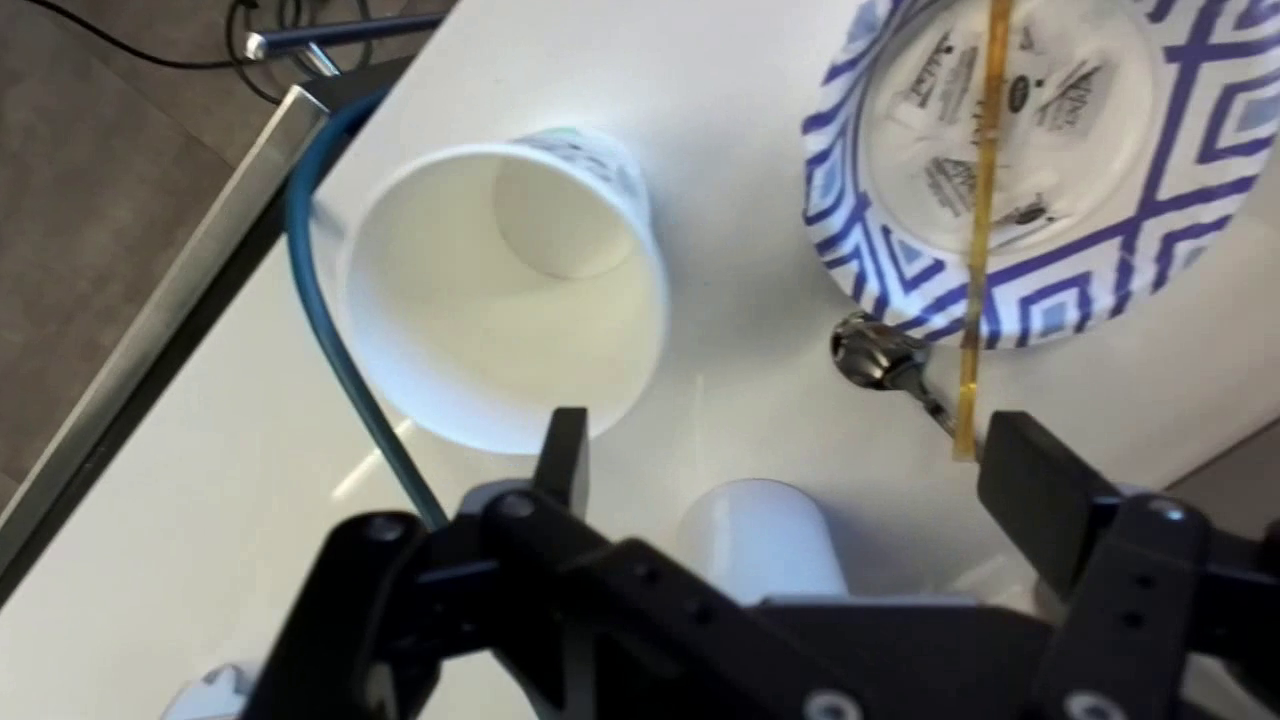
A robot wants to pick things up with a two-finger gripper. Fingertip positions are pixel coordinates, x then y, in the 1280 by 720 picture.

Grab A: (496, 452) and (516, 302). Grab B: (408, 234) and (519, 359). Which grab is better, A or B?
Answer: A

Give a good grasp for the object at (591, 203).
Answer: [[363, 163], [553, 415]]

